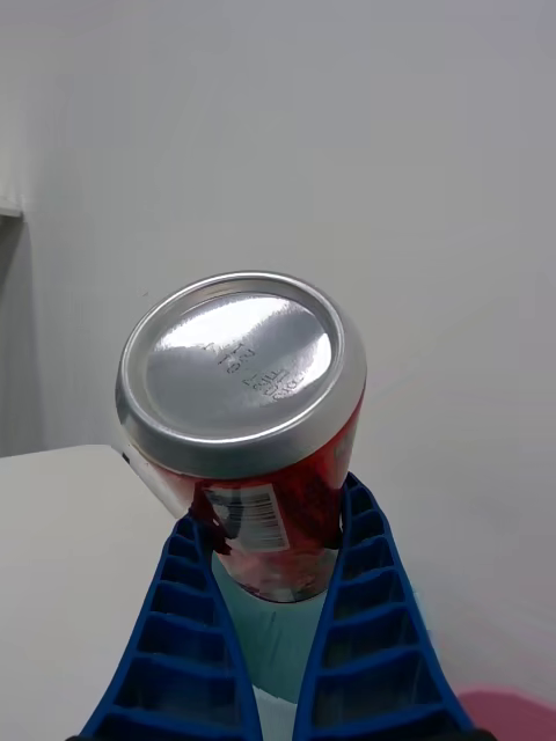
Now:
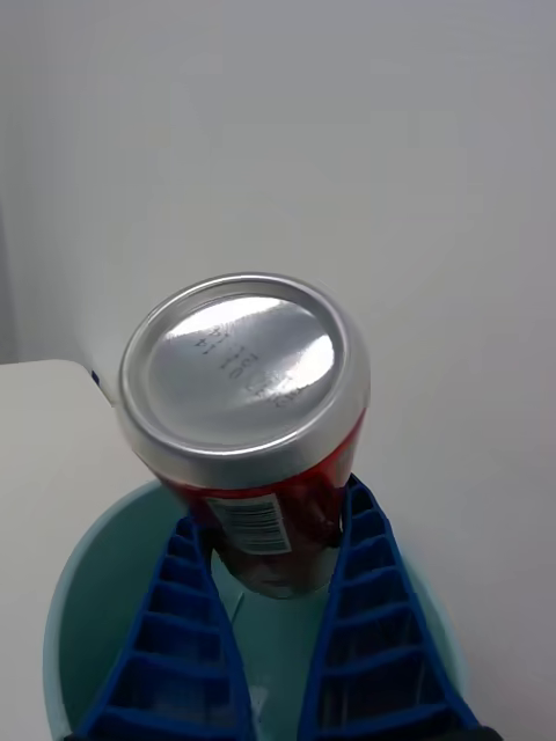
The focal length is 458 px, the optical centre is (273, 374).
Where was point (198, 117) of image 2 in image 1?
[220, 260]
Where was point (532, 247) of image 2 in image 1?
[449, 351]
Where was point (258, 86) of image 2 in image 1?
[266, 244]
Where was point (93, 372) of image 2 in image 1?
[123, 453]
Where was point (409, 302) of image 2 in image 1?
[378, 388]
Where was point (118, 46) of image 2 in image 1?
[155, 207]
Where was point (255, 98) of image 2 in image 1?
[263, 252]
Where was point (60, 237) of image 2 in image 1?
[96, 342]
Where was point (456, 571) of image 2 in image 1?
[430, 580]
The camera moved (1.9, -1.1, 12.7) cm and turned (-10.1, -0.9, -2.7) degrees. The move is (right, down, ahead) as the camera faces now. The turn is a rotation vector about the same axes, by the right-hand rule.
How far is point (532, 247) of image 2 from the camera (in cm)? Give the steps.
Same point in image 1: (449, 351)
Lens distortion: small
Corrected for the turn = (449, 351) rotated by (10.1, 0.9, 2.7) degrees = (464, 277)
Disparity in x = 464 - 532 = -68 px
Pixels from centre = 464 - 273 = 191 px
Depth = (focal length × move right - pixels from centre × move ahead) / disparity = (458 × 1.9 - 191 × 12.7) / (-68) = (870.2 - 2425.7) / (-68) = -1555.5 / (-68) = 22.9 cm
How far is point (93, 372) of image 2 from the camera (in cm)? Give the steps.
Same point in image 1: (123, 453)
Lens distortion: small
Corrected for the turn = (123, 453) rotated by (10.1, 0.9, 2.7) degrees = (131, 365)
Disparity in x = 131 - 93 = 38 px
Pixels from centre = 131 - 273 = -142 px
Depth = (focal length × move right - pixels from centre × move ahead) / disparity = (458 × 1.9 - (-142) × 12.7) / 38 = (870.2 - (-1803.4)) / 38 = 2673.6 / 38 = 70.4 cm
